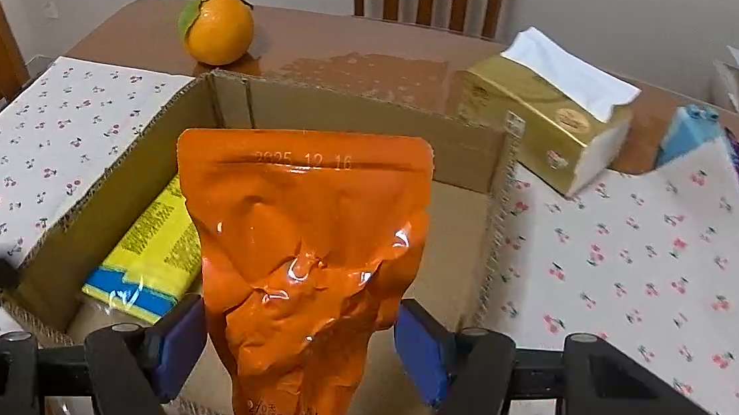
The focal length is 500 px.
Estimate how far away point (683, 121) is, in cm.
33.3
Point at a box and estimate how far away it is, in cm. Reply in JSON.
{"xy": [569, 145], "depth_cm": 34.6}
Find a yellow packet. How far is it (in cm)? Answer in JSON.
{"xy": [153, 265], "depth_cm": 31.5}
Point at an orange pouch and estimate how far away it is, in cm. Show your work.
Pixel: (312, 227)
Endpoints: (203, 284), (407, 288)
Apparent size = √((407 - 203)² + (288 - 284)²) = 204 px
True size ≈ 5.5 cm
Distance from the camera = focal length × true size / apparent size = 500 × 5.5 / 204 = 13.5 cm
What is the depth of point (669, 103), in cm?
46.0
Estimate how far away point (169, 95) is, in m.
0.50
